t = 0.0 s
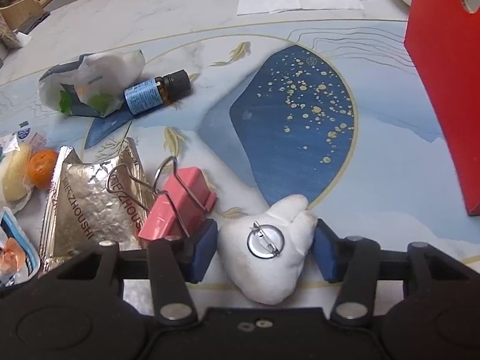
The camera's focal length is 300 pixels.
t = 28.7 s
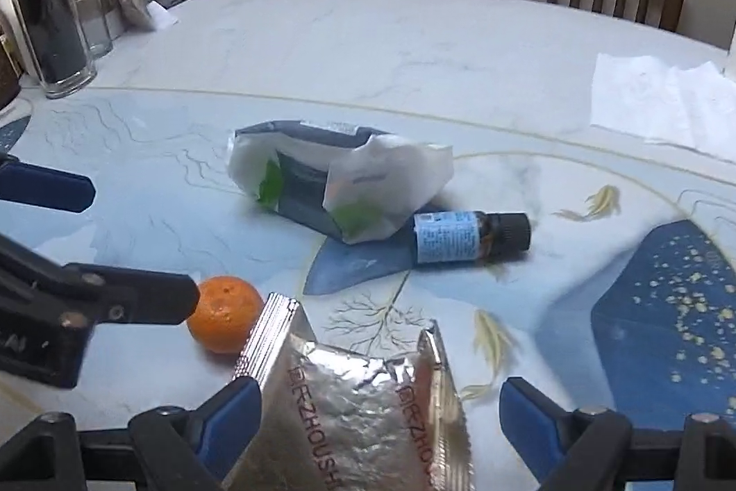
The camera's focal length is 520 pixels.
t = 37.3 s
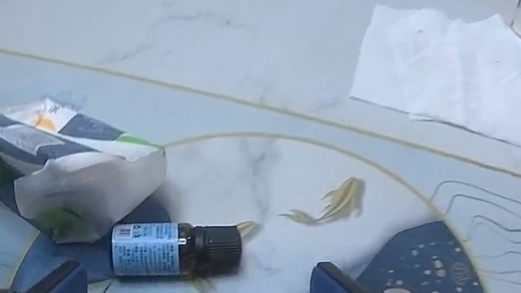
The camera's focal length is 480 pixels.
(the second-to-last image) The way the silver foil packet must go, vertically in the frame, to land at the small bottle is up.
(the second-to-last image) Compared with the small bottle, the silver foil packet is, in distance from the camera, closer.
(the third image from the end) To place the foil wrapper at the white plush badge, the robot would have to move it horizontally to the right in the image.
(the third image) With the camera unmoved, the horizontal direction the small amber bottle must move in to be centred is right.
